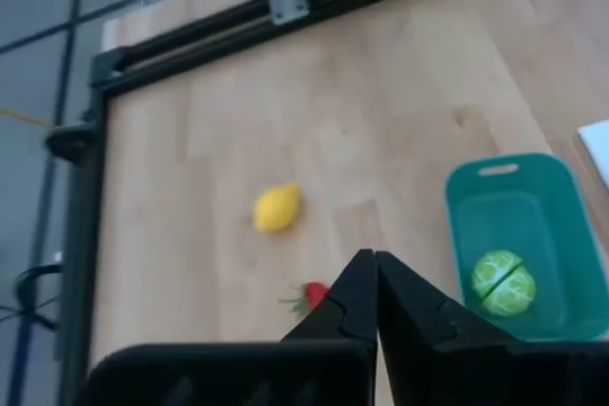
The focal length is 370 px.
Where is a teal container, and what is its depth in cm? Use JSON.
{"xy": [515, 209], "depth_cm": 35.0}
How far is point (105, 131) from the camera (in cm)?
51.6
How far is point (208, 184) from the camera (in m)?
0.449
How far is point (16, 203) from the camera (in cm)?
166.2
